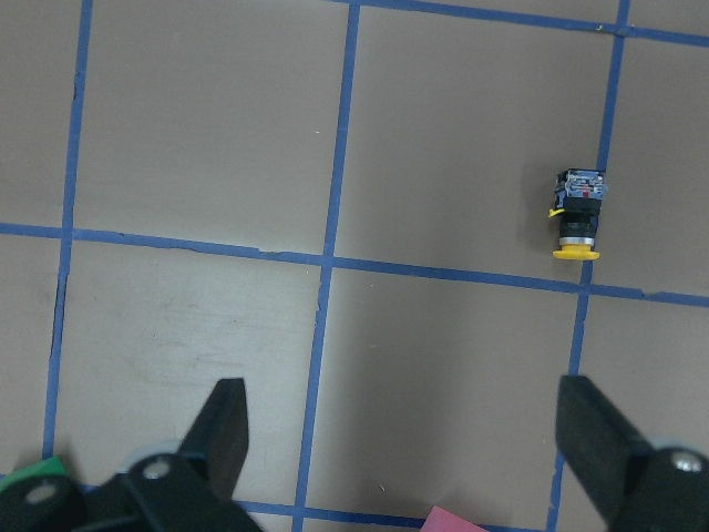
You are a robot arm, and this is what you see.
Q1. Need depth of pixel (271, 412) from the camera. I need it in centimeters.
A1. 48.0

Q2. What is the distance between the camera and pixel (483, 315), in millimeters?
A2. 477

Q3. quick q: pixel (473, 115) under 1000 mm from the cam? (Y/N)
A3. Y

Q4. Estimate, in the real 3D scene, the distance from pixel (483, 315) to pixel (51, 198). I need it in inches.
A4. 16.0

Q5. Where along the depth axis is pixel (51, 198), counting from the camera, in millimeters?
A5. 467

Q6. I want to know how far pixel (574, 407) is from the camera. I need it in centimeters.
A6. 13.1

